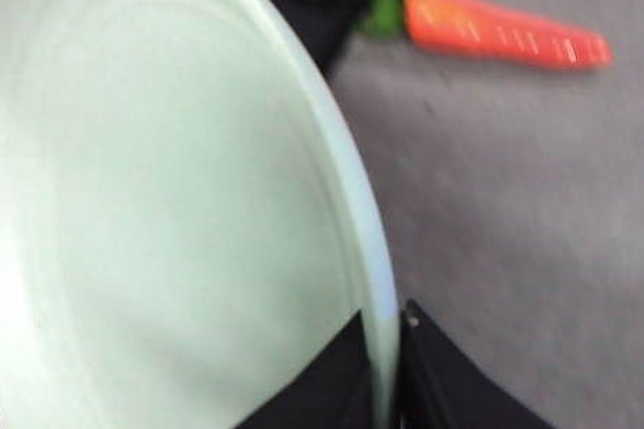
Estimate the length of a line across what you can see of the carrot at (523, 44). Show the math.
True span ~ 13.3 cm
Edges: (404, 8), (597, 67)
Span in pixels = sqrt((597 - 404)**2 + (67 - 8)**2) = 202 px
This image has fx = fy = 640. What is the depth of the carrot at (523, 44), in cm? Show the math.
Distance from the camera = focal length * true span / span in pixels = 640 * 13.3 / 202 = 42.1 cm
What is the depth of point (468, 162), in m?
0.426
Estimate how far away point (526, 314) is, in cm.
38.2
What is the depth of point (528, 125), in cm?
41.8
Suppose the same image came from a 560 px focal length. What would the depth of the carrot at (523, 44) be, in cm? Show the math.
Distance from the camera = focal length * true span / span in pixels = 560 * 13.3 / 202 = 36.9 cm
